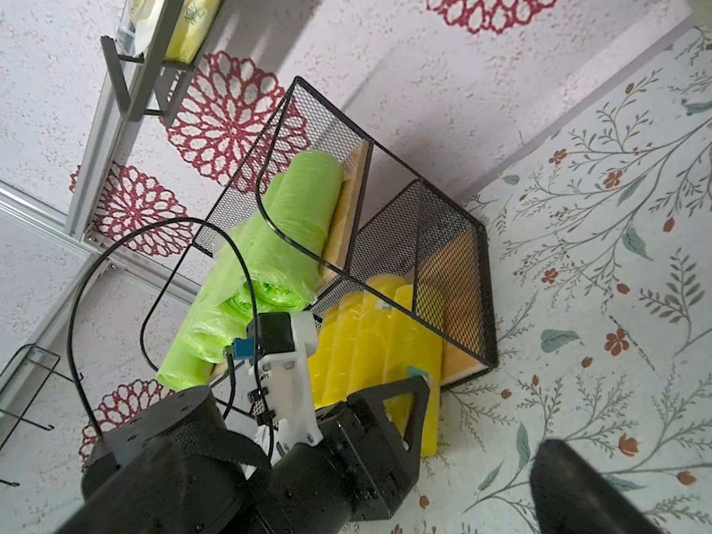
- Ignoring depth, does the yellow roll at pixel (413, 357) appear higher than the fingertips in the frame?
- Yes
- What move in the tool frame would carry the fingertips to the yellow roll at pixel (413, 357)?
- 0.051 meters to the right; 0.188 meters down; 0.237 meters forward
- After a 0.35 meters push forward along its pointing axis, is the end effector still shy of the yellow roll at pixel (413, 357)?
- No
